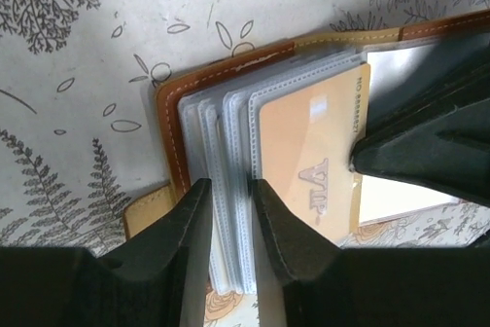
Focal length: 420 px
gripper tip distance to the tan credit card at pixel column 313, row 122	0.037 m
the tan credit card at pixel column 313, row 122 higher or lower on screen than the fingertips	higher
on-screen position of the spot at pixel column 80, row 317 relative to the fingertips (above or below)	below
